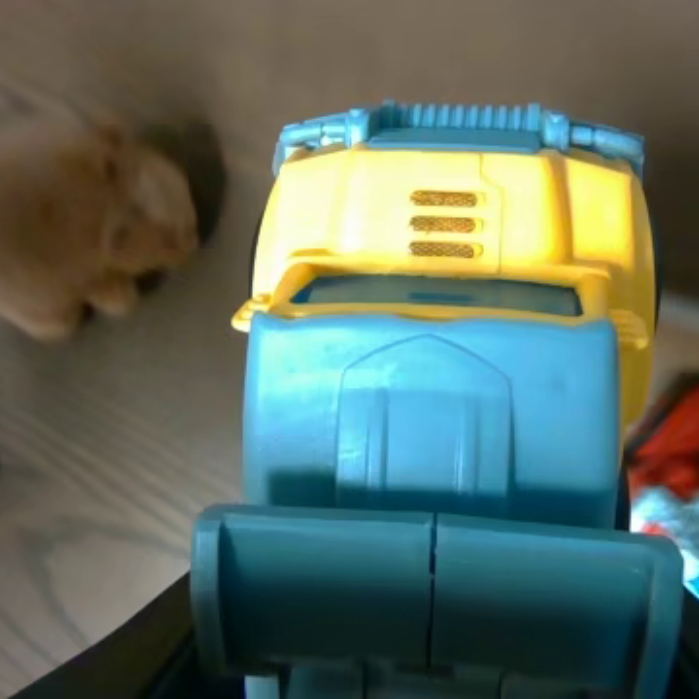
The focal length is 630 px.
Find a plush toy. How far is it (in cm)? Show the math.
Position in the image: (63, 210)
Edges: (28, 123), (101, 311)
Apparent span = √((101 - 28)² + (311 - 123)²) = 202 px
True span ≈ 8.8 cm
Distance = focal length · true span / apparent span = 630 · 8.8 / 202 = 27.4 cm
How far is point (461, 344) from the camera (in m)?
0.072
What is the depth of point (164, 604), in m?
0.071
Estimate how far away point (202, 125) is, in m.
0.335
